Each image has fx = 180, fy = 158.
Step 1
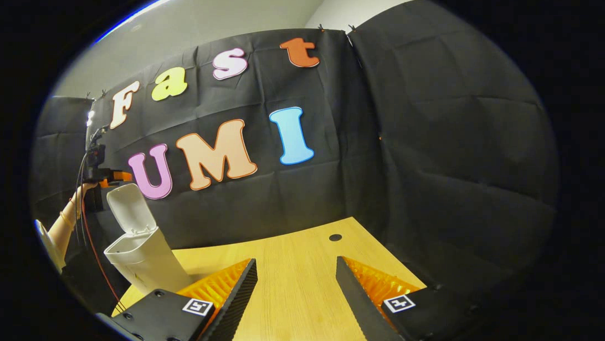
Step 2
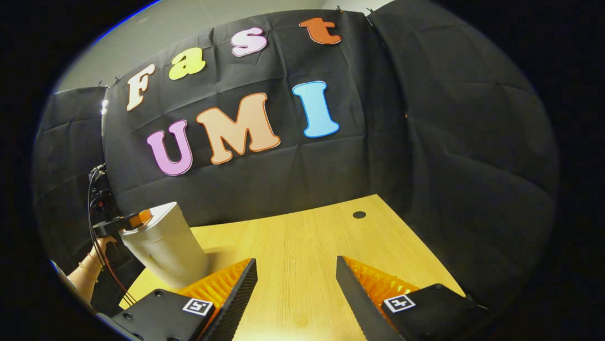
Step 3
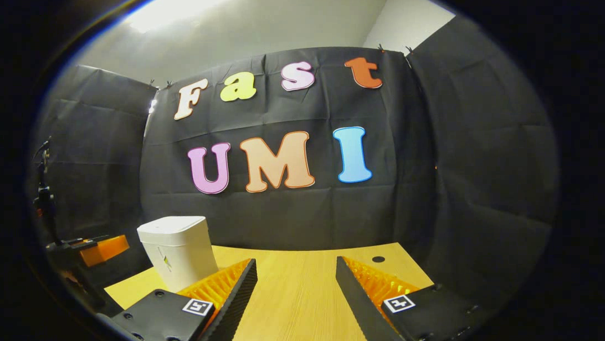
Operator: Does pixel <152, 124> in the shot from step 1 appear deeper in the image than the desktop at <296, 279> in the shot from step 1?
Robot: Yes
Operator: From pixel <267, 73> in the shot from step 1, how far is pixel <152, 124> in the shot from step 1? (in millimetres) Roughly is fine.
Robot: The distance separating pixel <267, 73> in the shot from step 1 and pixel <152, 124> in the shot from step 1 is roughly 694mm.
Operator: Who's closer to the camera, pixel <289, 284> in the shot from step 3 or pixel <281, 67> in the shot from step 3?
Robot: Between pixel <289, 284> in the shot from step 3 and pixel <281, 67> in the shot from step 3, the lens is nearest to pixel <289, 284> in the shot from step 3.
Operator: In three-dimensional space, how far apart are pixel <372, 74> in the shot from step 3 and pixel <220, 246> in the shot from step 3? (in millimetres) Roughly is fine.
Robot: From pixel <372, 74> in the shot from step 3 to pixel <220, 246> in the shot from step 3 it is 1493mm.
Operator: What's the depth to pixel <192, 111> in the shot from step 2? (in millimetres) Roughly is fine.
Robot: Along the camera's viewing axis, pixel <192, 111> in the shot from step 2 is 770mm out.
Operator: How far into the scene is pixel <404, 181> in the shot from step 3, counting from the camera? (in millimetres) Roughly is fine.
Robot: From the lens, pixel <404, 181> in the shot from step 3 is about 819mm away.
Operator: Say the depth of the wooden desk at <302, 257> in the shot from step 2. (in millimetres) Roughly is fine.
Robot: The picture puts the wooden desk at <302, 257> in the shot from step 2 at a depth of 537mm.
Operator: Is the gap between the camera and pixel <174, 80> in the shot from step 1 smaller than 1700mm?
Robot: Yes
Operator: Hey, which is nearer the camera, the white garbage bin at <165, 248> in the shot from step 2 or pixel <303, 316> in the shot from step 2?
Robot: Depth-wise, of the white garbage bin at <165, 248> in the shot from step 2 and pixel <303, 316> in the shot from step 2, the nearer is pixel <303, 316> in the shot from step 2.
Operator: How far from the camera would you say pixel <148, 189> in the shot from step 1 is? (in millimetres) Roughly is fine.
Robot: The camera sees pixel <148, 189> in the shot from step 1 at a depth of 735mm.
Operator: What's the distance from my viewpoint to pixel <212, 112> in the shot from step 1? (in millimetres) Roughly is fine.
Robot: Pixel <212, 112> in the shot from step 1 lies at roughly 791mm from the camera.
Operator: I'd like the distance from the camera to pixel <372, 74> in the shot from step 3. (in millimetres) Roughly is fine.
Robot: Looking through the camera, pixel <372, 74> in the shot from step 3 is about 912mm away.
